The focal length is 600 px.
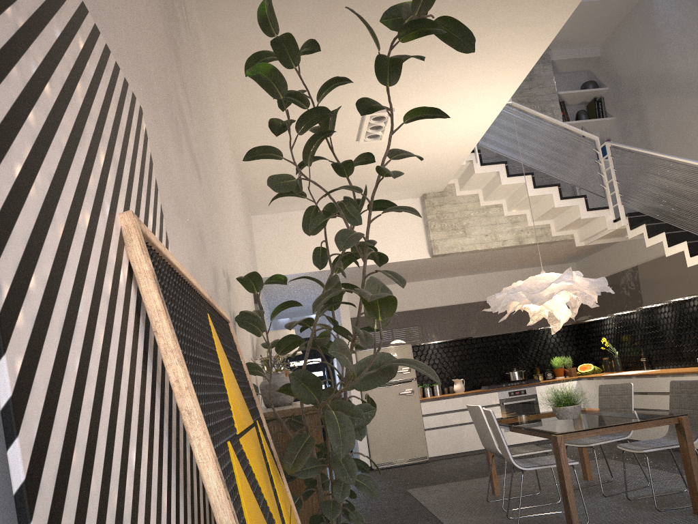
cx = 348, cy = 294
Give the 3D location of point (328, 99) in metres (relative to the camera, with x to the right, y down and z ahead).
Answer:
(-0.17, -1.59, 4.91)

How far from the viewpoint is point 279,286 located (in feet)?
27.9

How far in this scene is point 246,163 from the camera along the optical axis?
237 inches

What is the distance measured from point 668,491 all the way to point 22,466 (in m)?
5.67

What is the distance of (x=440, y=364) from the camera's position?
9570mm

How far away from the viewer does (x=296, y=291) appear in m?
9.11

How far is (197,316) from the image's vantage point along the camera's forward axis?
1492 mm

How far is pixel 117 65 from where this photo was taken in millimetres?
1317

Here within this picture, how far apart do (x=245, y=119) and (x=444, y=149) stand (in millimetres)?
2290

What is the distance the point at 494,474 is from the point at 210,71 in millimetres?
4389

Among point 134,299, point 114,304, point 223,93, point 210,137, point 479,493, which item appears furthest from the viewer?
point 479,493

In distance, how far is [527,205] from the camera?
7640 millimetres

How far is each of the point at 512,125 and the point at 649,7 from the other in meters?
2.34

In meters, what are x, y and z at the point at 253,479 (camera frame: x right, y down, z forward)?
(-0.23, 0.45, 1.46)

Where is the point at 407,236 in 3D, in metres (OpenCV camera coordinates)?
(0.76, -0.77, 7.91)

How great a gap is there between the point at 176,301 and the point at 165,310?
265mm

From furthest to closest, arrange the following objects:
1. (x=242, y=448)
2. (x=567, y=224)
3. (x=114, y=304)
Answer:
(x=567, y=224) > (x=242, y=448) > (x=114, y=304)

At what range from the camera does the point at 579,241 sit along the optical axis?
7879 mm

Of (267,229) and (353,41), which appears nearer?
(353,41)

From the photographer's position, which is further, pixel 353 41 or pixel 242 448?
pixel 353 41

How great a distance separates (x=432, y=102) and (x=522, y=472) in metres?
3.13

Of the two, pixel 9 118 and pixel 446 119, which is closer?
pixel 9 118

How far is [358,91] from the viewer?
4.85 metres
